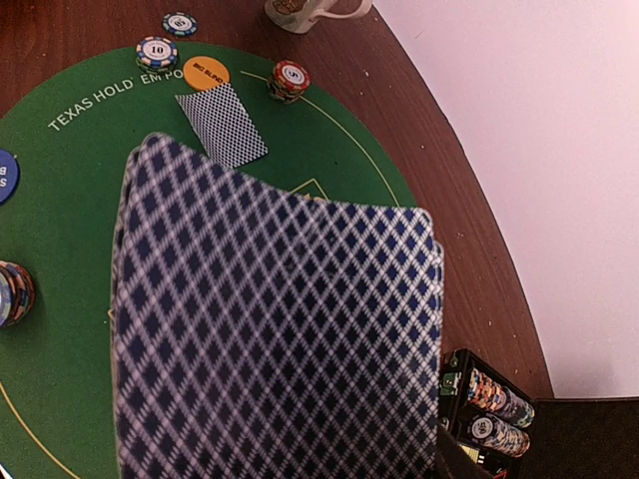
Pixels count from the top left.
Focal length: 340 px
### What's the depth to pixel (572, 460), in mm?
I'd say 311 mm.

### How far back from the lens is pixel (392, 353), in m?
It's roughly 0.062 m from the lens.

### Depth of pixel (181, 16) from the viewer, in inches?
11.9 in from the camera.

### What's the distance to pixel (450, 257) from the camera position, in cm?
43.0 cm from the camera.

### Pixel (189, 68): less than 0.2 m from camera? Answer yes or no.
No

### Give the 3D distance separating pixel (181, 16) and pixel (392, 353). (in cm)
Just about 40.0 cm.

